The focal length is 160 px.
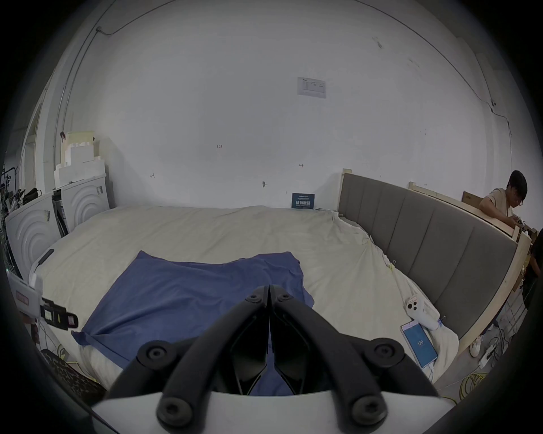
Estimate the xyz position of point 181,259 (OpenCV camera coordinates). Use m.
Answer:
(-0.342, 0.159, 0.534)

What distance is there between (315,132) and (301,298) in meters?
1.11

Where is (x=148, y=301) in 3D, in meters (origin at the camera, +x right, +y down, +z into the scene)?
(-0.350, 0.241, 0.326)

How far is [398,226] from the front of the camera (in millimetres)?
510

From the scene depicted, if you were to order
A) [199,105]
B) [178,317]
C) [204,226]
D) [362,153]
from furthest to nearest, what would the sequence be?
[362,153], [199,105], [204,226], [178,317]

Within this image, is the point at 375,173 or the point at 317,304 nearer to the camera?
the point at 317,304

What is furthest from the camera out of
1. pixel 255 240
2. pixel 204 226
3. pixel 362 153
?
pixel 362 153

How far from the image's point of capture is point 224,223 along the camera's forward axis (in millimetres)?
871

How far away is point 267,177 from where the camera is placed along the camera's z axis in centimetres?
117.2

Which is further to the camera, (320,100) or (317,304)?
(320,100)

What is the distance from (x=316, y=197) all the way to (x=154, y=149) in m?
1.42

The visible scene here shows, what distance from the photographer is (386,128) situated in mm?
1029

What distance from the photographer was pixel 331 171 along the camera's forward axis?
46.08 inches

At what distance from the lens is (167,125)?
0.98 meters

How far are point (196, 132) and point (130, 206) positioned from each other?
87.9 cm

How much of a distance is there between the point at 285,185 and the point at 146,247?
98.8 centimetres

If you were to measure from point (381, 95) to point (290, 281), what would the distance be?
63.96 inches

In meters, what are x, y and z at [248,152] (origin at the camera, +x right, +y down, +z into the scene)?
(-0.171, -0.475, 1.104)

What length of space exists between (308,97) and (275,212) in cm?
90.4

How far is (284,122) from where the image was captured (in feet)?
3.39

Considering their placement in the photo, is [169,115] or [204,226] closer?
[204,226]

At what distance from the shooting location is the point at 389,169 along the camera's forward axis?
3.816ft

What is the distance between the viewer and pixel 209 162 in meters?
1.11
